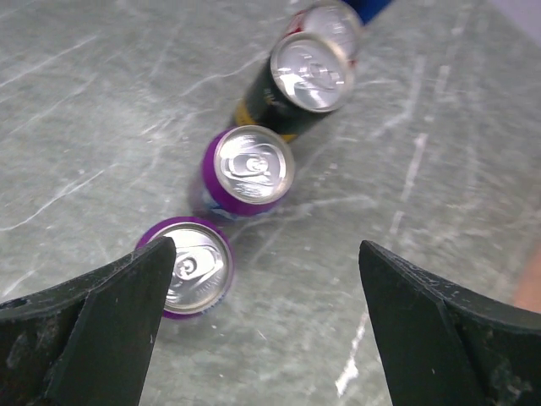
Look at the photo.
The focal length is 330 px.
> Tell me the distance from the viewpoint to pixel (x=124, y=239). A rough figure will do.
about 29 cm
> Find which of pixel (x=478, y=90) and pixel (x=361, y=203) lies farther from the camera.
pixel (x=478, y=90)
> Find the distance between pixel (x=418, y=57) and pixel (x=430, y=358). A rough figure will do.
about 46 cm
